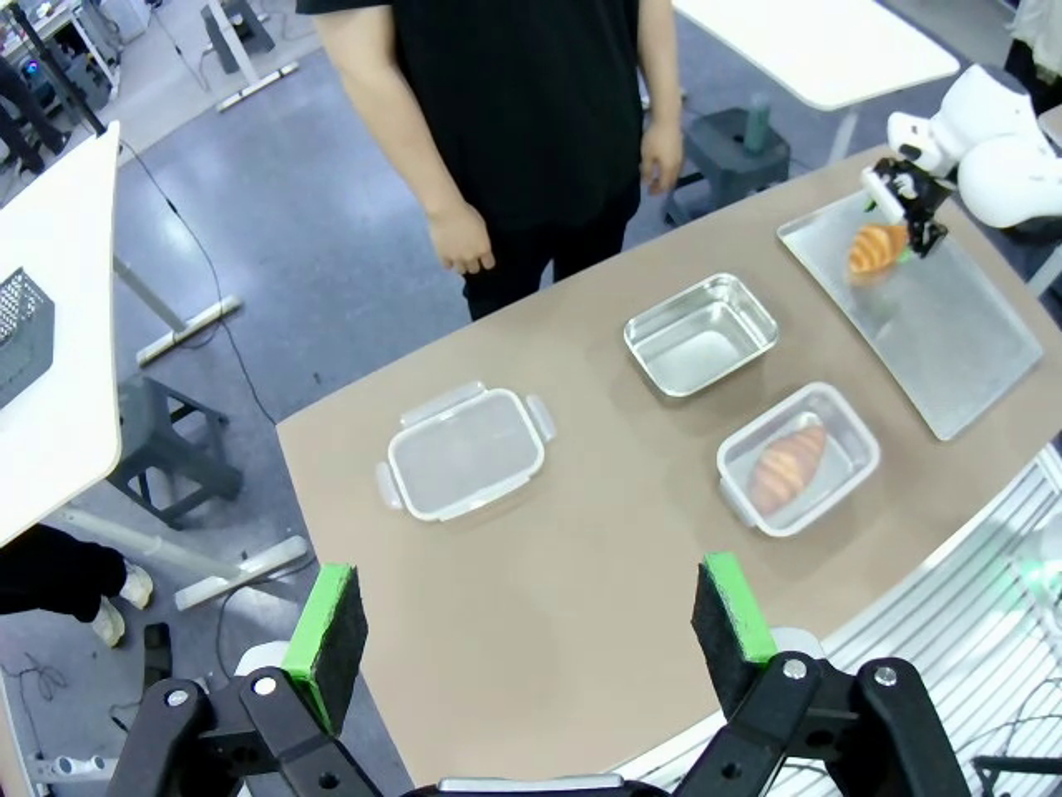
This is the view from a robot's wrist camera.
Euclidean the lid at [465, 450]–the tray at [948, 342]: 72.9 centimeters.
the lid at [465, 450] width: 21.0 centimeters.
